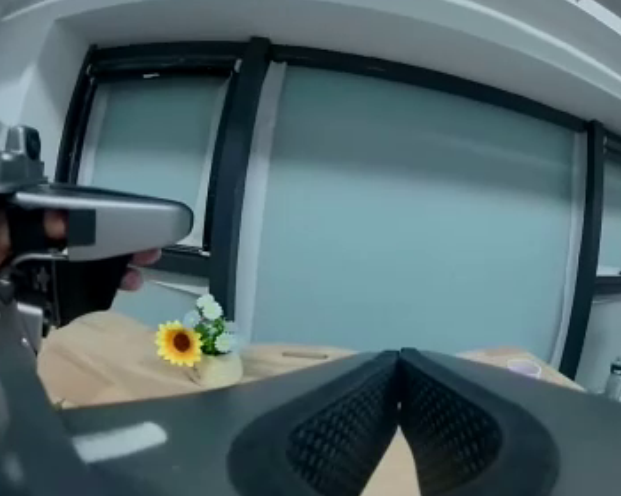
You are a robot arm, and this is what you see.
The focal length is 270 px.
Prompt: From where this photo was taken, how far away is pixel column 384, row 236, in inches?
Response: Around 41.0 in.

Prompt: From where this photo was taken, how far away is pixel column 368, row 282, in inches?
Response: Around 42.2 in.

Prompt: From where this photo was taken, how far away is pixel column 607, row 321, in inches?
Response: Around 36.6 in.

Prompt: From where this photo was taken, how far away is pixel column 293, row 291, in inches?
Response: Around 43.8 in.

